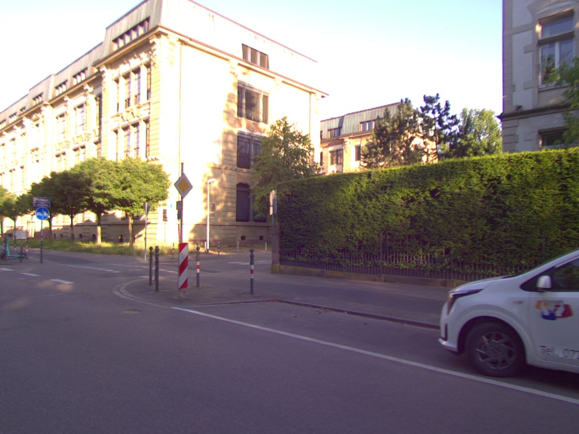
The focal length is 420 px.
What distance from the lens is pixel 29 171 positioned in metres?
56.9

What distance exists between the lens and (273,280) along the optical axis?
35.9 feet

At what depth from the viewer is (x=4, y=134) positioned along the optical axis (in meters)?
66.3

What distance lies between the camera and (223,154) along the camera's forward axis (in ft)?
123

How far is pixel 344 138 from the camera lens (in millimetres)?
67121

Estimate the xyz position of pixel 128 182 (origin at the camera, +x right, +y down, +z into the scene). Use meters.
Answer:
(-9.25, -1.94, 24.53)

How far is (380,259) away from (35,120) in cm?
5728

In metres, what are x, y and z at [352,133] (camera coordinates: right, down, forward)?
(9.96, -12.73, 66.02)

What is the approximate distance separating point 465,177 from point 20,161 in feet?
219

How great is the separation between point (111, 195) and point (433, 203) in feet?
65.1

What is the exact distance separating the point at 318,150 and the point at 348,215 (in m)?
34.6

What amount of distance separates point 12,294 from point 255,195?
83.6ft

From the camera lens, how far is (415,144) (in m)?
15.6

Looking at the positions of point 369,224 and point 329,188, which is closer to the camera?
point 369,224

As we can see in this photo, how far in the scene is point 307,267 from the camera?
46.0 ft

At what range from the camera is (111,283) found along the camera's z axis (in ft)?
34.5

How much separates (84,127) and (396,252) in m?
42.9

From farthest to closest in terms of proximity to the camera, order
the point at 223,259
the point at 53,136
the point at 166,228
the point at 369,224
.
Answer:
the point at 53,136, the point at 166,228, the point at 223,259, the point at 369,224

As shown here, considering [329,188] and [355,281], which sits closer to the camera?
[355,281]

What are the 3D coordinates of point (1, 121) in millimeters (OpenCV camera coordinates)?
(-46111, -14799, 69026)

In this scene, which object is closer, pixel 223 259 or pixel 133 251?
pixel 223 259

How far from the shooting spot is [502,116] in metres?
15.4

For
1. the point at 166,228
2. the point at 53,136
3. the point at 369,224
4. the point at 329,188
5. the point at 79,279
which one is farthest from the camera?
the point at 53,136
